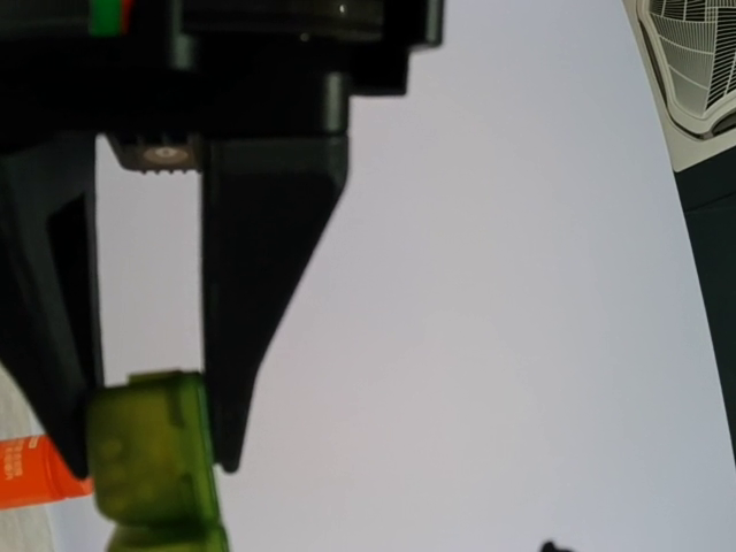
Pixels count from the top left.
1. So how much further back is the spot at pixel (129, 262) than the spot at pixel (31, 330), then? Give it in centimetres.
57.4 centimetres
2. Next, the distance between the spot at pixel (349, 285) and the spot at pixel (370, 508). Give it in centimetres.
27.1 centimetres
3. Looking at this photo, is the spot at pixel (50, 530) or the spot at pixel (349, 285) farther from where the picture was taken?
the spot at pixel (349, 285)
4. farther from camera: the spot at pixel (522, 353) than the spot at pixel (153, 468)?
yes
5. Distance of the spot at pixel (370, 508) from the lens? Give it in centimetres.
67.4 centimetres
